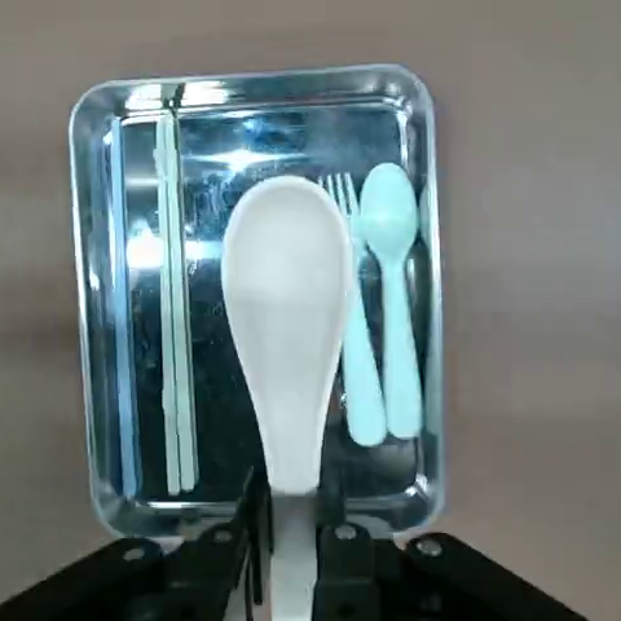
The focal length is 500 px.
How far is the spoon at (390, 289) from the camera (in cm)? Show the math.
True size: about 15.5 cm
Endpoints: (388, 163), (394, 435)
Size in the image = sqrt((394 - 388)^2 + (435 - 163)^2) = 272 px
Distance = focal length * true size / size in the image = 500 * 15.5 / 272 = 28.5 cm
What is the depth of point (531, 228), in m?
0.290
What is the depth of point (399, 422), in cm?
29.0
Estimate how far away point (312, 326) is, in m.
0.141
